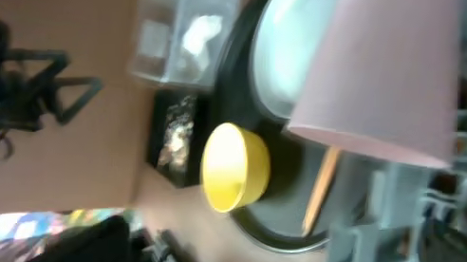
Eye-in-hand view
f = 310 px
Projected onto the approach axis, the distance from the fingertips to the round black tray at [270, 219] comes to twenty-four centimetres.
